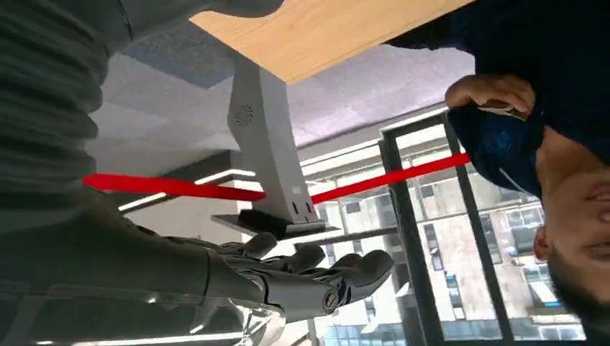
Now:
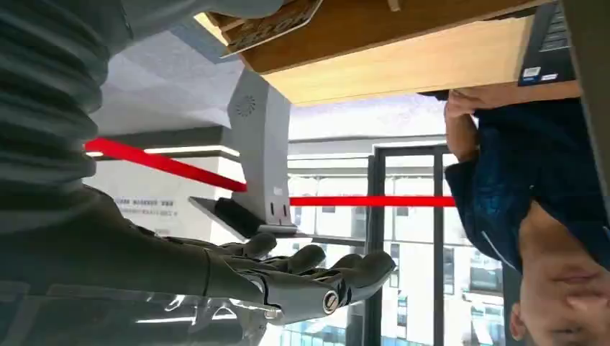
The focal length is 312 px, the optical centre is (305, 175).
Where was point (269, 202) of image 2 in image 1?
[290, 202]
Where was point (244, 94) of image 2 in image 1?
[240, 104]
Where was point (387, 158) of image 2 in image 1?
[397, 139]
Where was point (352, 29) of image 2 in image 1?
out of view
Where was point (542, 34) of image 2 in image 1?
out of view
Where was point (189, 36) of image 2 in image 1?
[176, 68]
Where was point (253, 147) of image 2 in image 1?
[261, 154]
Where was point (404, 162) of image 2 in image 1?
[415, 139]
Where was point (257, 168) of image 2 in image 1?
[271, 173]
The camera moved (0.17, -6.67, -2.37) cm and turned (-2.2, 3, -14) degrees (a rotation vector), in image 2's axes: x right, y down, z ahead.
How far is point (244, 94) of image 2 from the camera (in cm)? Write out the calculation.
In image 1: (240, 104)
Lens distortion: small
Without the rotation = (240, 104) rotated by (2.2, -3, 14) degrees = (243, 75)
Parallax in y = 75 - 94 = -19 px
Pixels from centre = 75 - 175 = -100 px
Depth = (focal length * move down - pixels from centre * move ahead) / parallax = (312 * (-6.67) - (-100) * (-2.37)) / (-19) = (-2081.04 - 237) / (-19) = -2318.04 / (-19) = 122.0 cm
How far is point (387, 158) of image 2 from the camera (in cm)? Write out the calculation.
In image 1: (397, 139)
Lens distortion: small
Without the rotation = (397, 139) rotated by (2.2, -3, 14) degrees = (387, 149)
Parallax in y = 149 - 158 = -9 px, too small to triangulate
Depth ≈ 291.7 cm
